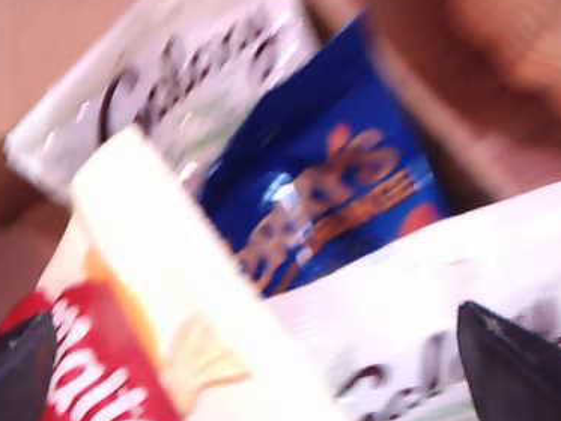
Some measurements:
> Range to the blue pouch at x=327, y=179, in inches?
8.9
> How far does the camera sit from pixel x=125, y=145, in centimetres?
17.0
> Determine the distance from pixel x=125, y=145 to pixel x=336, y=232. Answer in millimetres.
85
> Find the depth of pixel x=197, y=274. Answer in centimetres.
16.6
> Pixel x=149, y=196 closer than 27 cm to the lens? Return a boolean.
True
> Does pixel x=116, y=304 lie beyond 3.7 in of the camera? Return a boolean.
True
